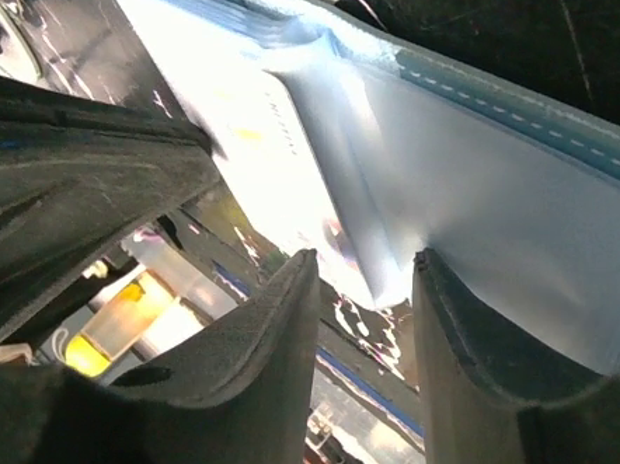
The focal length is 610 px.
Would you say the pale card at pixel <260, 117> is less than 0.8 inches from the gripper's fingertips?
Answer: No
